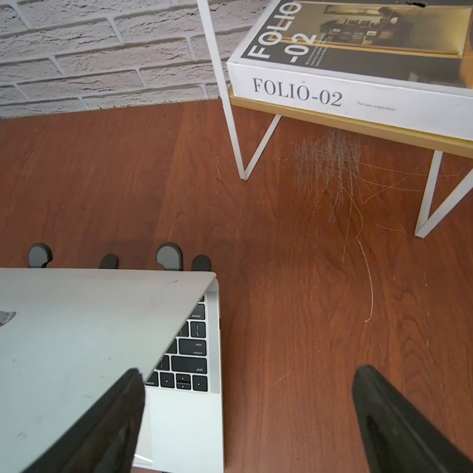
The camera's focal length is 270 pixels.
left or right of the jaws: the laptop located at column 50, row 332 left
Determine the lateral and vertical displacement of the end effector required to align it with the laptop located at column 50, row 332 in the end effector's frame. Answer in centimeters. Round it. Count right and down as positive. [-14, 5]
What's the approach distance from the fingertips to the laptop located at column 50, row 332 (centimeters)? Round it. 7
